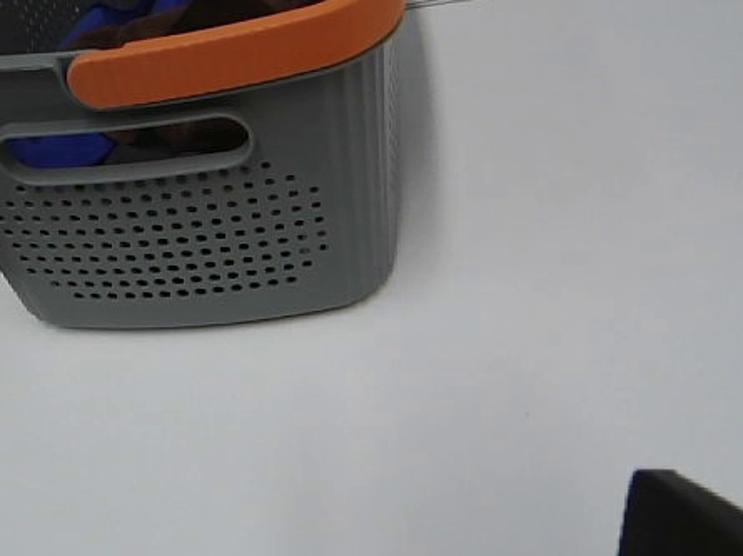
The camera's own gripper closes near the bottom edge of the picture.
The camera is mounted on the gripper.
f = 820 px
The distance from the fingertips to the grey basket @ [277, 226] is 31.3cm.
